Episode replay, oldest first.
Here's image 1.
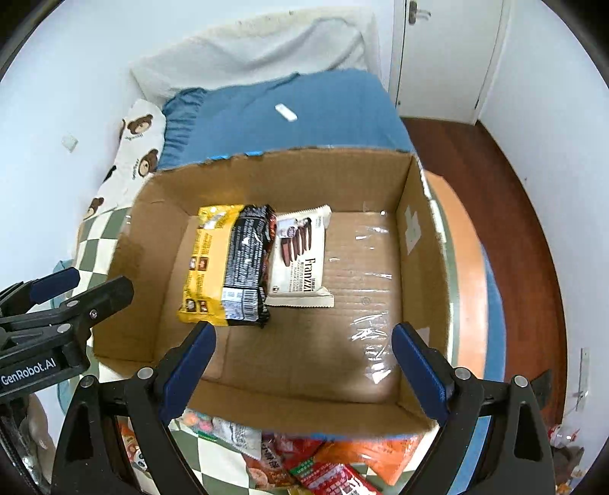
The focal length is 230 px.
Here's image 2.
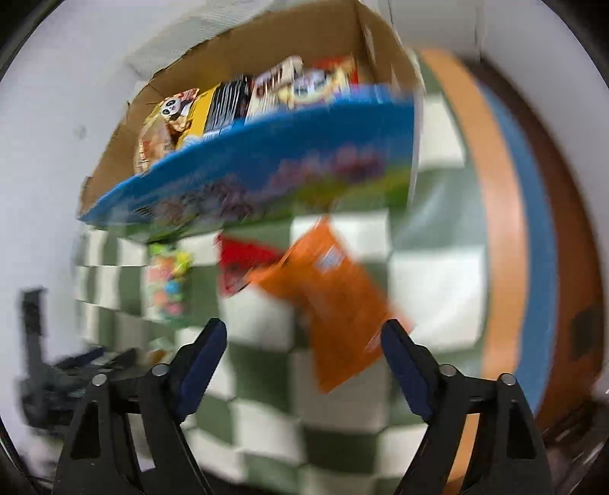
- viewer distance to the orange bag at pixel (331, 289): 19 cm
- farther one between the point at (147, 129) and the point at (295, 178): the point at (147, 129)
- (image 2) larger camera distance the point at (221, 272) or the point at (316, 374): the point at (221, 272)
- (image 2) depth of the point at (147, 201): 16 cm
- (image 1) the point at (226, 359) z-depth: 27 cm
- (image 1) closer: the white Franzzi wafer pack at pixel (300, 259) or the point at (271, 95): the white Franzzi wafer pack at pixel (300, 259)
